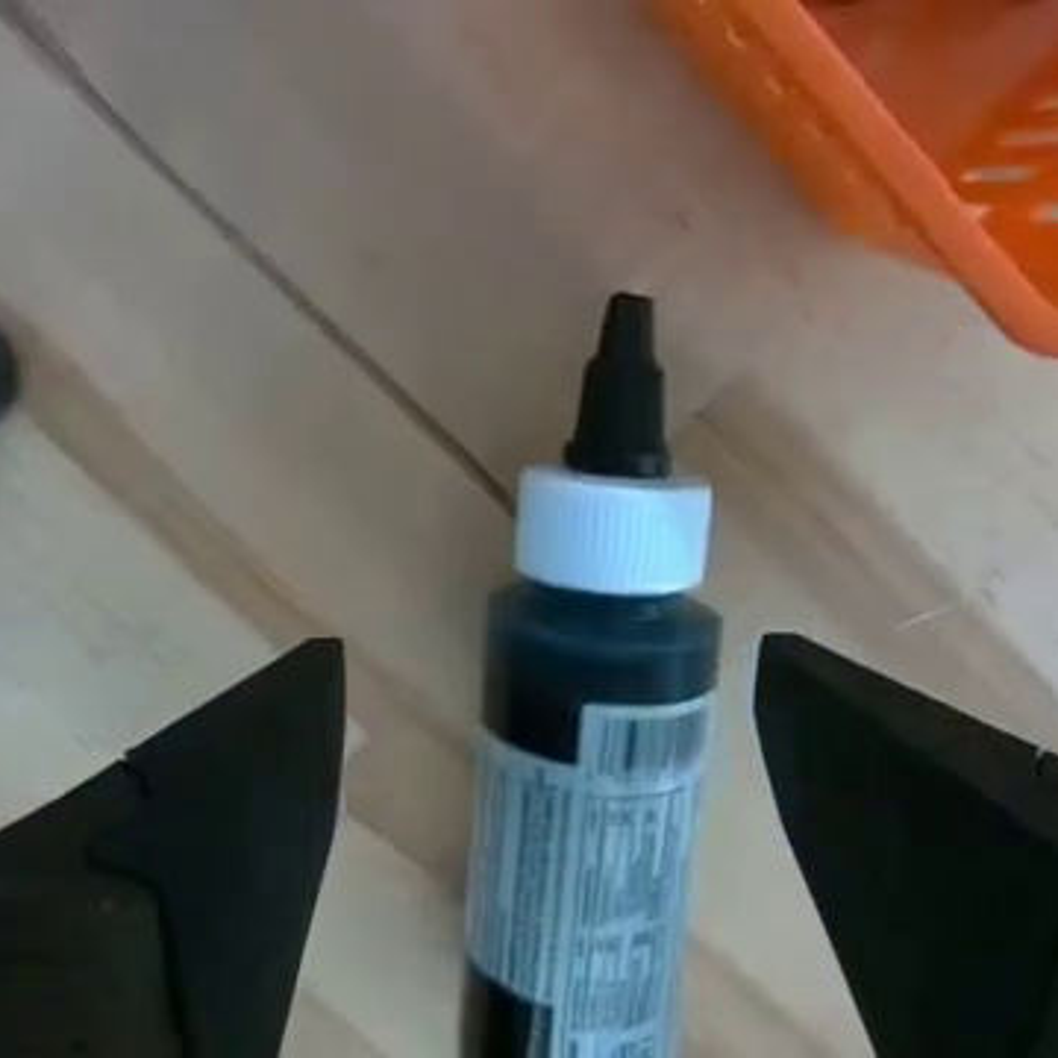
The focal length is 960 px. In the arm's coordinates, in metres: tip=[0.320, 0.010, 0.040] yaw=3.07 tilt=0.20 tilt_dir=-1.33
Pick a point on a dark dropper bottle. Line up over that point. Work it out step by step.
Dark dropper bottle: pixel (601, 633)
Where the gripper would land: (568, 644)
Offset right in the picture ≈ 0.004 m
Offset up in the picture ≈ 0.001 m
Picture right, in the arm's axes = (cos(yaw), sin(yaw)) = (cos(3.07), sin(3.07)) = (-0.997, 0.072)
Picture up, in the arm's axes = (-sin(yaw), cos(yaw)) = (-0.072, -0.997)
Move = offset right × picture right + offset up × picture up = 0.004 × (-0.997, 0.072) + 0.001 × (-0.072, -0.997) = (-0.004, -0.001) m
Target = tip + move = (0.320, 0.010) + (-0.004, -0.001) = (0.316, 0.009) m
Length of the move = √((-0.004)² + (-0.001)²) = 0.004 m
Lined up before the move (within 0.02 m)? 0.004 < 0.02, so yes
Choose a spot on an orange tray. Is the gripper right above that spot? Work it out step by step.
Orange tray: pixel (1053, 145)
Where the gripper would land: (568, 644)
Offset right in the picture ≈ 0.063 m
Offset up in the picture ≈ 0.065 m
Picture right, in the arm's axes = (cos(yaw), sin(yaw)) = (cos(3.07), sin(3.07)) = (-0.997, 0.072)
Picture up, in the arm's axes = (-sin(yaw), cos(yaw)) = (-0.072, -0.997)
Move = offset right × picture right + offset up × picture up = 0.063 × (-0.997, 0.072) + 0.065 × (-0.072, -0.997) = (-0.067, -0.060) m
Target = tip + move = (0.320, 0.010) + (-0.067, -0.060) = (0.253, -0.050) m
Length of the move = √((-0.067)² + (-0.060)²) = 0.090 m
Lined up (within 0.02 m)? 0.090 ≥ 0.02, so no
